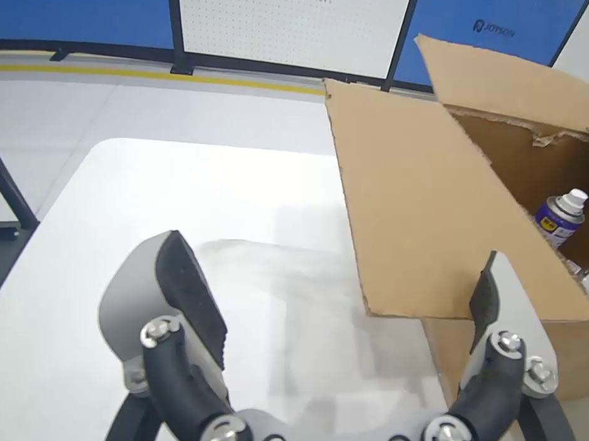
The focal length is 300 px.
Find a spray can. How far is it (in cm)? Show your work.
Pixel: (561, 216)
Endpoints: (548, 198), (578, 228)
Size in pixels = √((578 − 548)² + (228 − 198)²) = 42 px
True size ≈ 4.4 cm
Depth = focal length × true size / size in pixels = 300 × 4.4 / 42 = 31.4 cm
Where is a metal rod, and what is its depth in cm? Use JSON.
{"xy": [404, 24], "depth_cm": 214.9}
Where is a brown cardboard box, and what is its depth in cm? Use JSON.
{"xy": [446, 182], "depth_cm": 18.4}
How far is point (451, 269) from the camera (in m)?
0.138
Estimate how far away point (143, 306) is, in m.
0.084
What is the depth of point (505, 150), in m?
0.326
